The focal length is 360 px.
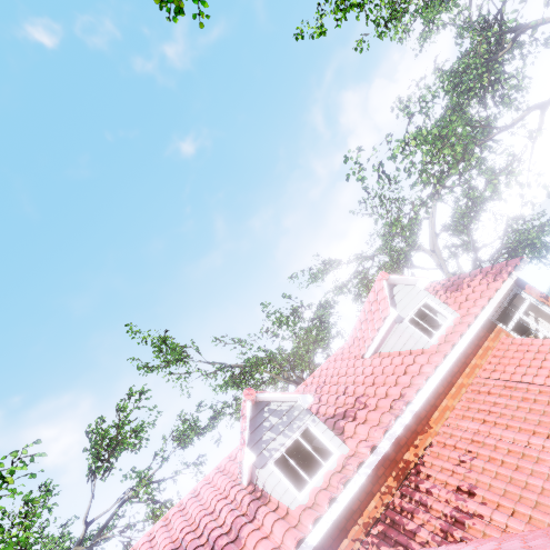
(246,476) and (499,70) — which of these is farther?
(499,70)

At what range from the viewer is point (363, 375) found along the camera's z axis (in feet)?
38.7

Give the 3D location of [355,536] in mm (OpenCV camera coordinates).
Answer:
(1759, 5702, 7314)

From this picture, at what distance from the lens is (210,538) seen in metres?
8.53

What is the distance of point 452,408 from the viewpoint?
9331mm

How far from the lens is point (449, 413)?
30.3ft

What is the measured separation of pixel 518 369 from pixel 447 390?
6.59ft

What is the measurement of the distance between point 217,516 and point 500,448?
7.41 meters

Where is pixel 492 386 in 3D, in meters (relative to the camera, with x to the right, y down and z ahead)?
(6.10, 3.12, 9.42)

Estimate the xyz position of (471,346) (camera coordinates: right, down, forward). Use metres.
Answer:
(6.18, 2.25, 10.68)

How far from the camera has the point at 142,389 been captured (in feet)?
60.9

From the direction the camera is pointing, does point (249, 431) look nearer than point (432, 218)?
Yes

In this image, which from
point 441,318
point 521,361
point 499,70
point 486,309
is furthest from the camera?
point 499,70

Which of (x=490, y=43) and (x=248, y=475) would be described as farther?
(x=490, y=43)

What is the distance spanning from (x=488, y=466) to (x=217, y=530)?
21.9ft

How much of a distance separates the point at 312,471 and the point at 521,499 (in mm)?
11176

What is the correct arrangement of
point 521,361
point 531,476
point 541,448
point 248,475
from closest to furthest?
point 531,476
point 541,448
point 248,475
point 521,361

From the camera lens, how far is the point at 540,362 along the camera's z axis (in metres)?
9.17

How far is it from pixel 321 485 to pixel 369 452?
134cm

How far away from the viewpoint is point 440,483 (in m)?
7.61

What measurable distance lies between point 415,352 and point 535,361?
3.18 m

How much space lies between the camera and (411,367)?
1008 cm

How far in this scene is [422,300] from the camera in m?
11.7
